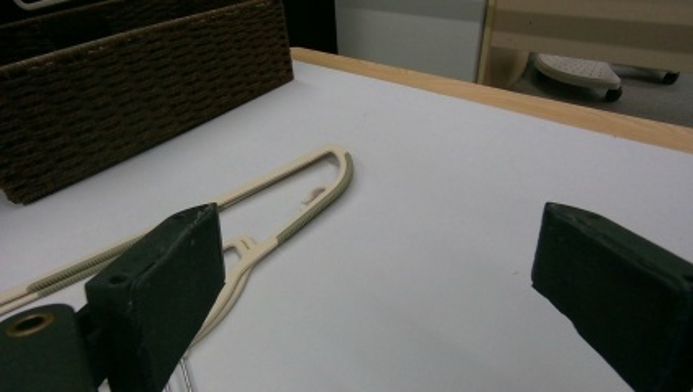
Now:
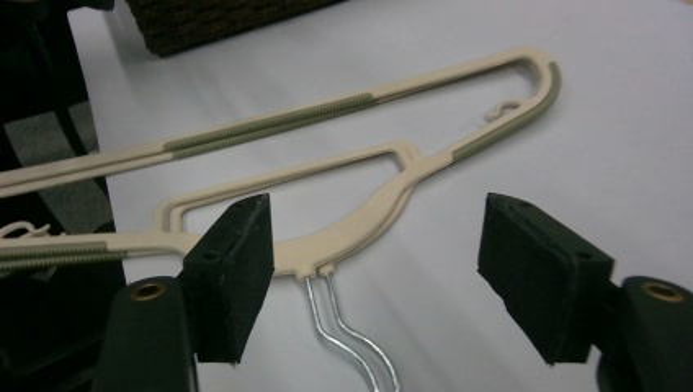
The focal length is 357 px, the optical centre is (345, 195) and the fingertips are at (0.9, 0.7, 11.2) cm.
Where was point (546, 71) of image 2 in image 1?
[343, 159]
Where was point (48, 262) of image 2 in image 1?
out of view
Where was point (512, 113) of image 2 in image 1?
[320, 195]
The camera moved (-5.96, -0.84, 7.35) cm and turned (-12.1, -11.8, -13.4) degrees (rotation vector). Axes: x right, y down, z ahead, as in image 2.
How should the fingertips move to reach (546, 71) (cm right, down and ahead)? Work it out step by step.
Same point in image 1: (343, 159)
Lens distortion: small
Without the rotation = (343, 159) rotated by (12.1, 11.8, 13.4) degrees = (437, 88)
Shift in x = 437 - 546 = -109 px
Pixels from centre = 437 - 345 = 92 px
Depth = (focal length * move right - pixels from centre * move ahead) / shift = (357 * (-5.96) - 92 * 7.35) / (-109) = (-2127.72 - 676.2) / (-109) = -2803.92 / (-109) = 25.7 cm
Right of the camera ~ 14.6 cm
Down from the camera ~ -9.1 cm
From the fingertips = (right, down, depth) - fingertips = (14.6, -9.1, 25.7) - (0.9, 0.7, 11.2) = (13.7, -9.8, 14.5) cm
If I closed now, would that point be between the fingertips? no
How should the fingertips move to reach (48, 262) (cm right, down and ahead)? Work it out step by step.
Same point in image 1: out of view, so can't triangulate
Depth by eye ~ 18.7 cm
Right of the camera ~ -15.8 cm
Down from the camera ~ 3.5 cm
From the fingertips = (right, down, depth) - fingertips = (-15.8, 3.5, 18.7) - (0.9, 0.7, 11.2) = (-16.7, 2.8, 7.5) cm
If I closed now, would that point be between the fingertips? no
